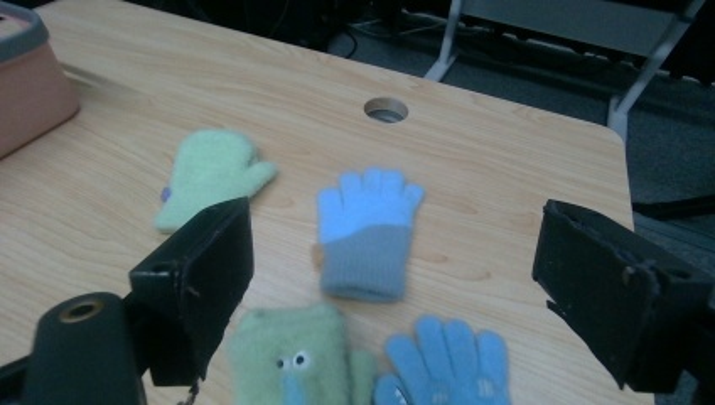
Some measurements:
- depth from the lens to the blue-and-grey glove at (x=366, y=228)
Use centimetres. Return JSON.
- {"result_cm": 28.2}
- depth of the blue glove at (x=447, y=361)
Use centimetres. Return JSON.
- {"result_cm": 22.2}
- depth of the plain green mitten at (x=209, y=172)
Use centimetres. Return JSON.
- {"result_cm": 30.3}
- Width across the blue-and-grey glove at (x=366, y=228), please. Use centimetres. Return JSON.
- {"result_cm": 7.1}
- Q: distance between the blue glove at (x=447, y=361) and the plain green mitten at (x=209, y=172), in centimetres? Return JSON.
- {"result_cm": 22.9}
